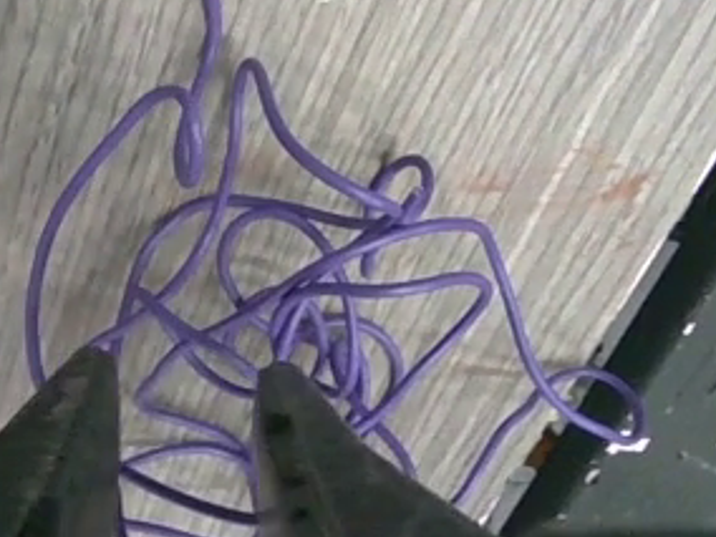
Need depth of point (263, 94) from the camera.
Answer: 164 millimeters
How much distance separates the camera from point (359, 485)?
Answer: 97 millimeters
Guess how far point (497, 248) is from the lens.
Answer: 195 millimeters
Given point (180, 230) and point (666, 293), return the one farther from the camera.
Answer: point (666, 293)
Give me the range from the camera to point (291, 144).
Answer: 171 millimeters
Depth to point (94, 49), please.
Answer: 154 millimeters
